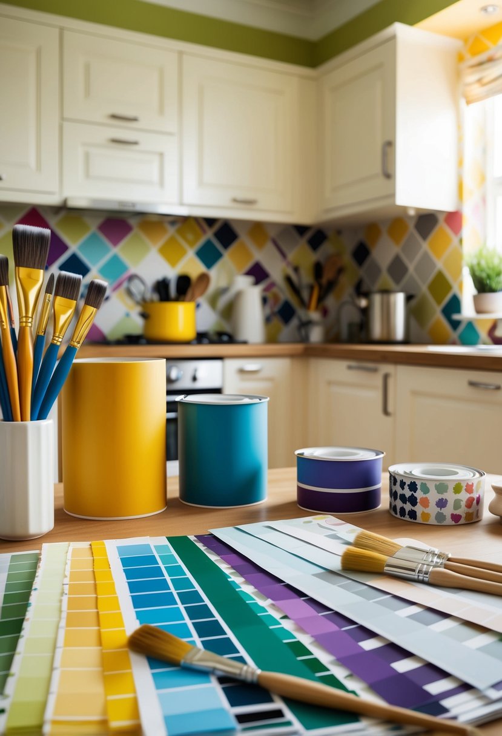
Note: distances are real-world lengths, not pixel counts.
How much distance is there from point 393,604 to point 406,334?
9.67 ft

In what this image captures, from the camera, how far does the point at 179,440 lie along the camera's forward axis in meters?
0.87

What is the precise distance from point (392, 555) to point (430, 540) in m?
0.13

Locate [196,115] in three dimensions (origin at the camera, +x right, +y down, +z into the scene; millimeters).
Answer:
(-262, -1212, 3254)

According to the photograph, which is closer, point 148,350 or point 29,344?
point 29,344

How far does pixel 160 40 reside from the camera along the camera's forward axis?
314 cm

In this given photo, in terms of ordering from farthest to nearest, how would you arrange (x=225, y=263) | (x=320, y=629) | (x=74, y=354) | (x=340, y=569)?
(x=225, y=263) → (x=74, y=354) → (x=340, y=569) → (x=320, y=629)

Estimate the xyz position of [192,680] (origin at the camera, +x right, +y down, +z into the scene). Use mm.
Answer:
(-35, 188, 406)

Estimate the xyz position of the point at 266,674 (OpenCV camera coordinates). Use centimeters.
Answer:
(1, 18, 40)

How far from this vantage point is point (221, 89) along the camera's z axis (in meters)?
3.31

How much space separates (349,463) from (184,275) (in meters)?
2.77

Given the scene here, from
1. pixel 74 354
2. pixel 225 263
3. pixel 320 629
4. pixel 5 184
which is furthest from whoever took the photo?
pixel 225 263

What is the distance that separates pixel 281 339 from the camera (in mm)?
3820

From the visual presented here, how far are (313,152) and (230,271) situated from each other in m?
0.77

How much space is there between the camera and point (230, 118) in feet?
10.9

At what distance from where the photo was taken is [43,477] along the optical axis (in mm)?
710

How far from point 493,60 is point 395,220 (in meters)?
0.88

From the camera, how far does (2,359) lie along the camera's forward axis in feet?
2.27

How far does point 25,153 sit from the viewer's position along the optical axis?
9.56 ft

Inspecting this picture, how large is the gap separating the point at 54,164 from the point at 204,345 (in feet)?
3.38

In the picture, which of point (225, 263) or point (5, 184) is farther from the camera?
point (225, 263)

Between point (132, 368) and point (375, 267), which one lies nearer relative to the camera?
point (132, 368)

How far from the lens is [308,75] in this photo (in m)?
3.54
